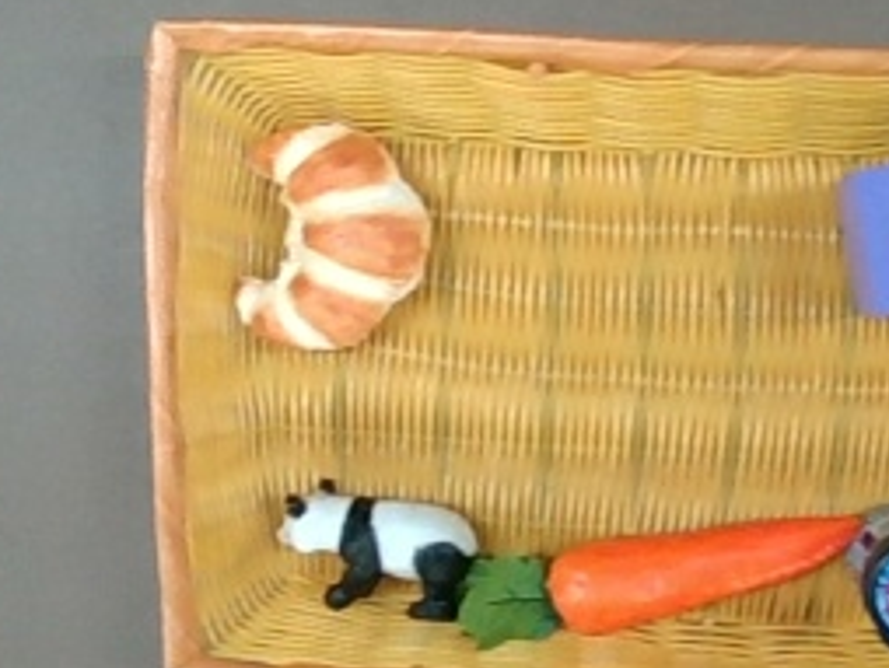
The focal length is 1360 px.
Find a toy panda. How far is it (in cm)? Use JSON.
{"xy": [383, 536], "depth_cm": 61.3}
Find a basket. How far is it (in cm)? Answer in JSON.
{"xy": [631, 351], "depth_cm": 62.5}
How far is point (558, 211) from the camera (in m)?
0.619
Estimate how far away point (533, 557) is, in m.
0.625
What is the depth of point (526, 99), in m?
0.585
